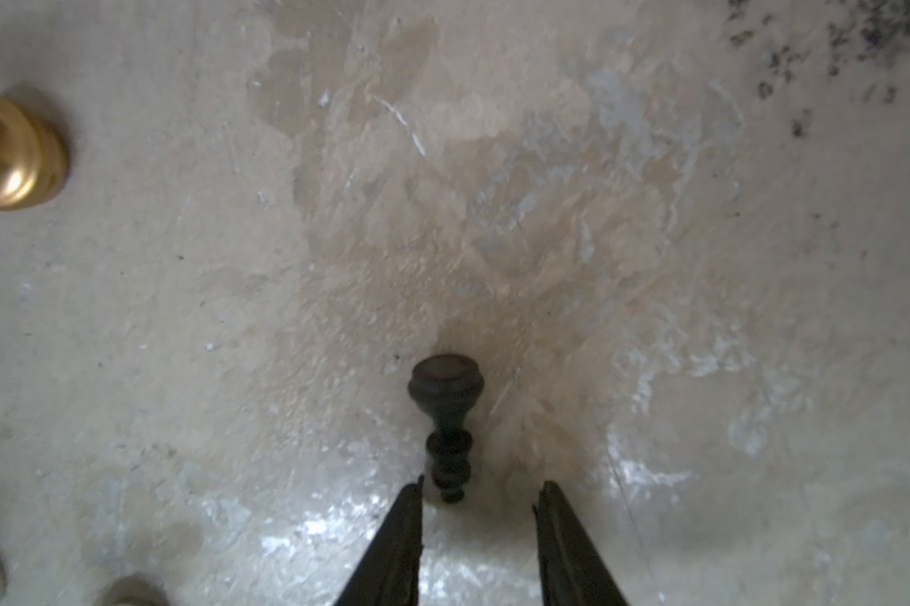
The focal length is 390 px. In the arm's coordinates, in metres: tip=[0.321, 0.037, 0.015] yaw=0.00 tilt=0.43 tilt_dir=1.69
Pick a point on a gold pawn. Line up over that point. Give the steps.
Gold pawn: at (21, 179)
Where the gripper would land: (481, 491)
Offset right in the picture ≈ -0.111 m
Offset up in the picture ≈ 0.074 m
Picture right, in the arm's axes = (cos(yaw), sin(yaw)) = (cos(0.00), sin(0.00)) = (1.000, 0.000)
Picture up, in the arm's axes = (-sin(yaw), cos(yaw)) = (0.000, 1.000)
Move = offset right × picture right + offset up × picture up = -0.111 × (1.000, 0.000) + 0.074 × (0.000, 1.000) = (-0.111, 0.074) m
New position = tip + move = (0.321, 0.037) + (-0.111, 0.074) = (0.210, 0.111) m
Length of the move = √((-0.111)² + 0.074²) = 0.133 m
Lined up before the move (within 0.02 m)? 0.133 ≥ 0.02, so no
